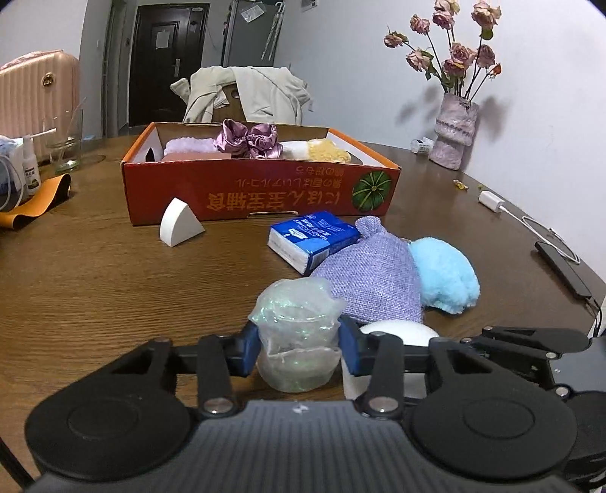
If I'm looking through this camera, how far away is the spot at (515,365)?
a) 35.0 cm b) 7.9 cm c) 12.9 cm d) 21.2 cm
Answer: c
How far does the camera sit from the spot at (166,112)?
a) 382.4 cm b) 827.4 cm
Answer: a
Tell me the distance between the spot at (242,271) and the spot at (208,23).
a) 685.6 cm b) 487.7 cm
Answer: b
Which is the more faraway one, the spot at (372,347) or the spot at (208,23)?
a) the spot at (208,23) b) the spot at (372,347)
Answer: a
